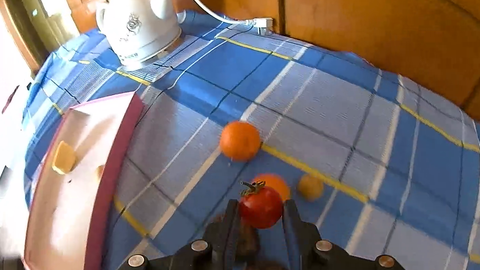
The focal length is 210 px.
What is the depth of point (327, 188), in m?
0.203
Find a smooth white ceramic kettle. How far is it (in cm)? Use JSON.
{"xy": [138, 22], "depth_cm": 26.8}
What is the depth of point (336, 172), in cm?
21.1
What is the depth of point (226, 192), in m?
0.209
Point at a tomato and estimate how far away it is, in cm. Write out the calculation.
Position in the image: (260, 204)
Endpoints: (261, 181), (261, 228)
Size in the image = 228 - 181 = 47 px
Real size ~ 2.8 cm
Depth = focal length * real size / size in the image = 210 * 2.8 / 47 = 12.5 cm
